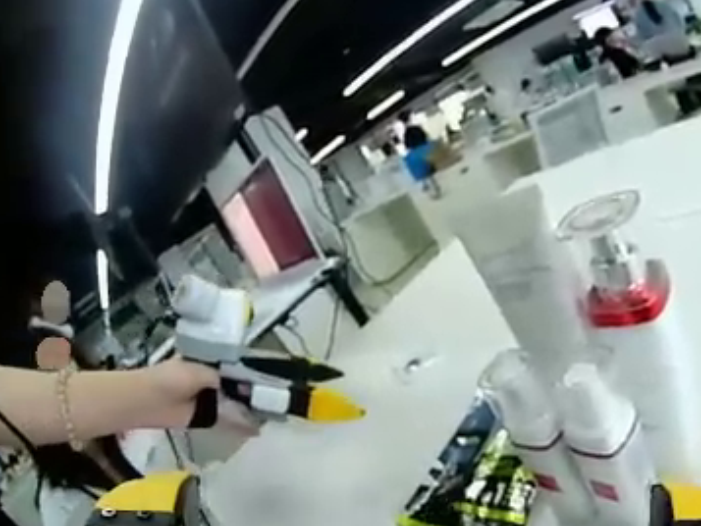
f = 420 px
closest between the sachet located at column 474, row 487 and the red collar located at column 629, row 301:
The red collar
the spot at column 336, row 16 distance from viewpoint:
372 cm
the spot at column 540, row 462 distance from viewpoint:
17 cm
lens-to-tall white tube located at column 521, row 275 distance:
19 cm
